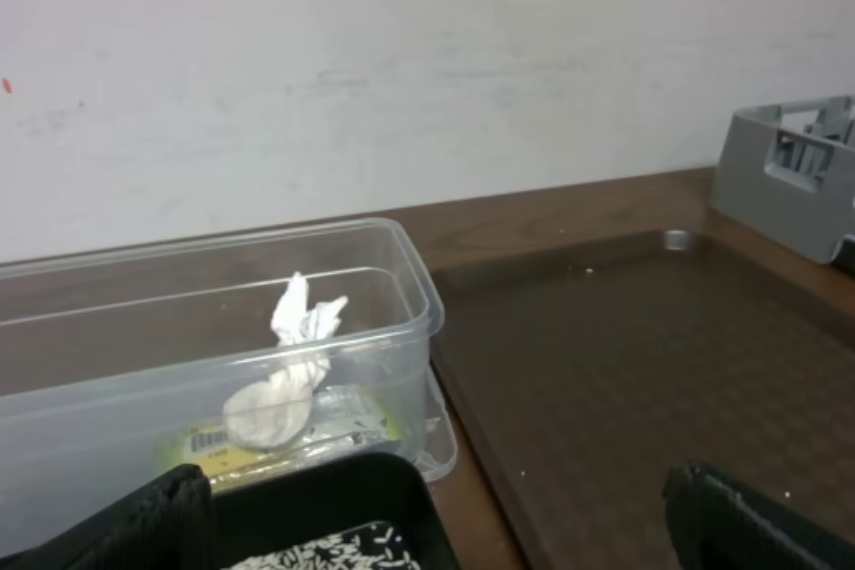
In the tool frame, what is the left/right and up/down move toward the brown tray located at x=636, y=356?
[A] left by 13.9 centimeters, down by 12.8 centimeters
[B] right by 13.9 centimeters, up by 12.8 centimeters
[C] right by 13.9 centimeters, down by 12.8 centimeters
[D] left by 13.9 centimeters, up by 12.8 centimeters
C
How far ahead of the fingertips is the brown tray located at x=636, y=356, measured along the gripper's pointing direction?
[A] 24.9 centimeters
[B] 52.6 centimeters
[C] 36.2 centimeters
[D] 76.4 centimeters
A
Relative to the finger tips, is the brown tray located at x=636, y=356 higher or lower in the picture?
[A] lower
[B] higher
B
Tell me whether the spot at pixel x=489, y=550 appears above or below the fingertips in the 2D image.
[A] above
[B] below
B
